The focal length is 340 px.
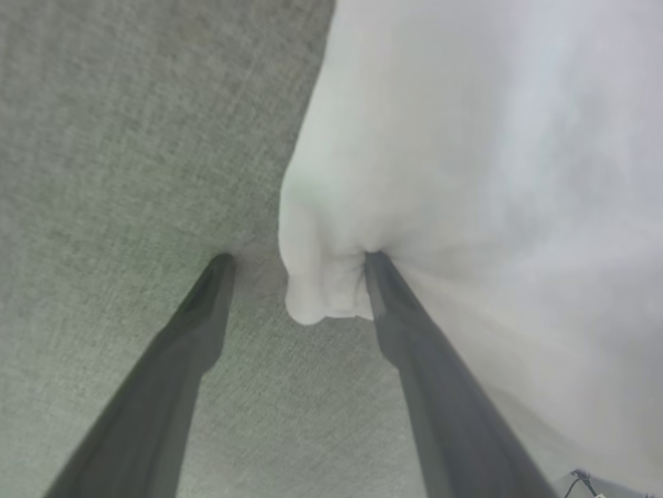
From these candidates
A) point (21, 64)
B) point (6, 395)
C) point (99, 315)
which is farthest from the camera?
point (6, 395)

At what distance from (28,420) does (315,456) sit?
0.362 feet

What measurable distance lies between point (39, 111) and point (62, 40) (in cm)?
1.4

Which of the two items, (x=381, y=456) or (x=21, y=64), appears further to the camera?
(x=381, y=456)

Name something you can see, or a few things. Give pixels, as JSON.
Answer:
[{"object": "white sleeve", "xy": [498, 172]}]

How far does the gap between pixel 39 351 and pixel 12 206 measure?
0.05 meters

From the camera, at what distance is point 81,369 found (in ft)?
0.33

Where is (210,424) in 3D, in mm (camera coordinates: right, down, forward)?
(-43, 62, 118)

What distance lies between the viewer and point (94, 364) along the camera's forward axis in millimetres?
99

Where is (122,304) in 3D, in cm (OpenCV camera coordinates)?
(-5.6, 1.5, 8.8)

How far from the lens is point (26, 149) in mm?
64

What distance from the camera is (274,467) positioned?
13.1cm

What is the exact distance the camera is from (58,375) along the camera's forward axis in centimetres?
10.3

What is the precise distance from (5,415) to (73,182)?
0.12 m

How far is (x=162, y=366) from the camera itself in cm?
6.8

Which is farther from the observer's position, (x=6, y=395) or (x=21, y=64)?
(x=6, y=395)

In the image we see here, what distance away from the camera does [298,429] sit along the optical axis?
0.12m

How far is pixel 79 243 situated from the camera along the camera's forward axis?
3.00 inches
